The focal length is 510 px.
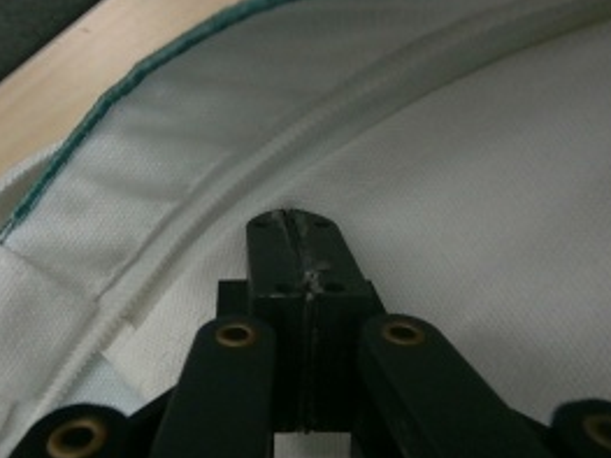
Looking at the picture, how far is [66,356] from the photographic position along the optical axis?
17.3cm

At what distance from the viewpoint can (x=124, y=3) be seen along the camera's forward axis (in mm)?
245

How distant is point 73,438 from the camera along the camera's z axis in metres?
0.059

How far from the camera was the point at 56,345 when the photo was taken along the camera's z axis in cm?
17.2

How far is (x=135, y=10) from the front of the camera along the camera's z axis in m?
0.242

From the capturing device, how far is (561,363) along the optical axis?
13.4 cm
